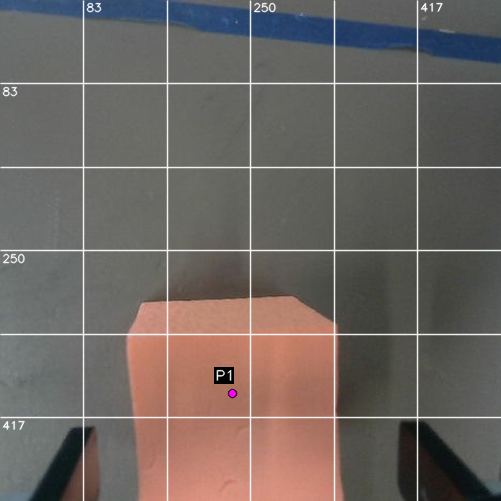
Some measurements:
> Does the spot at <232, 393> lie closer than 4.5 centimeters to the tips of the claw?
yes
